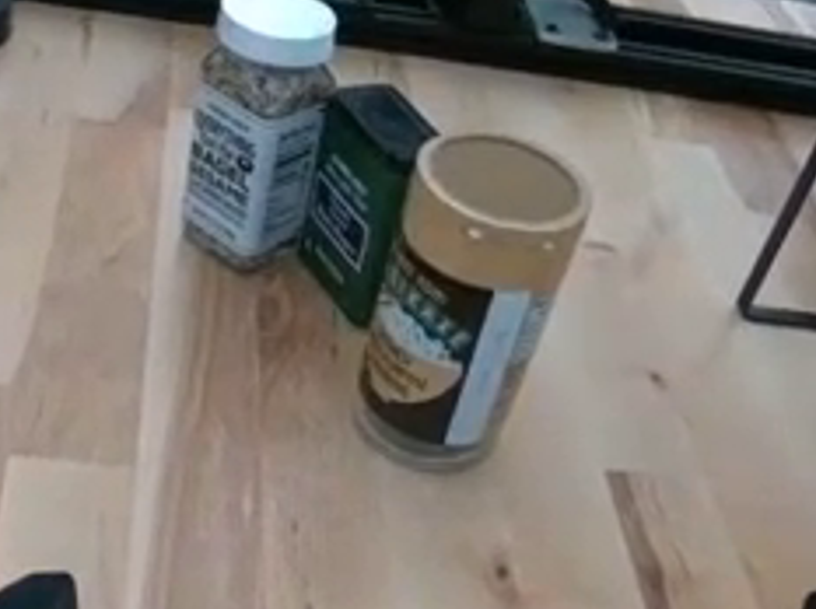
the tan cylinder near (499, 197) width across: 5.5 centimetres
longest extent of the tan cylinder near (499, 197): 12.0 centimetres
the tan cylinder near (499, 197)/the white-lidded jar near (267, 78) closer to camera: the tan cylinder
